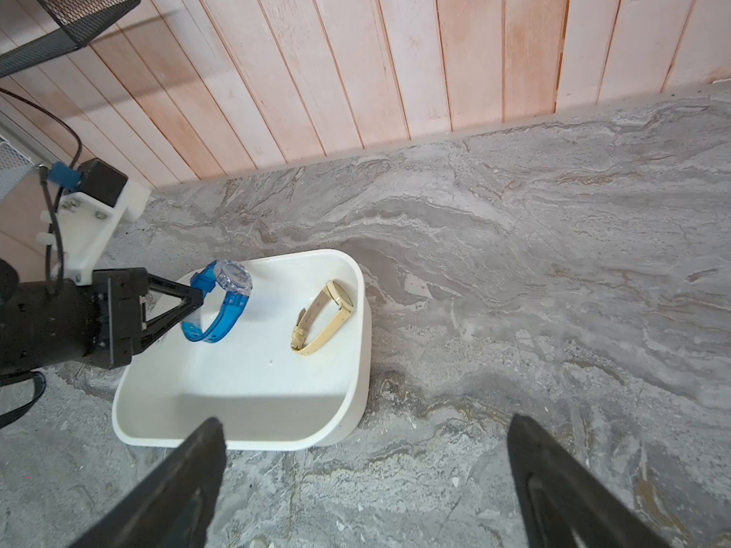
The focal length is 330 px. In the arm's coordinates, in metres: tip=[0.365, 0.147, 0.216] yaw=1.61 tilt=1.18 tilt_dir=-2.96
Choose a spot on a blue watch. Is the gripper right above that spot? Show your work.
Blue watch: at (235, 279)
Spot straight below the gripper: (461, 502)
Error right in the image: about -0.185 m
Error up in the image: about 0.166 m
Image right, in the arm's axes = (cos(yaw), sin(yaw)) = (cos(1.61), sin(1.61)) = (-0.039, 0.999)
Image up, in the arm's axes = (-sin(yaw), cos(yaw)) = (-0.999, -0.039)
Move = error right * image right + error up * image up = -0.185 * (-0.039, 0.999) + 0.166 * (-0.999, -0.039) = (-0.159, -0.191) m
Target = tip + move = (0.365, 0.147) + (-0.159, -0.191) = (0.206, -0.044) m
Distance to move = sqrt((-0.159)^2 + (-0.191)^2) = 0.249 m
Lined up (within 0.02 m)? 0.249 >= 0.02, so no
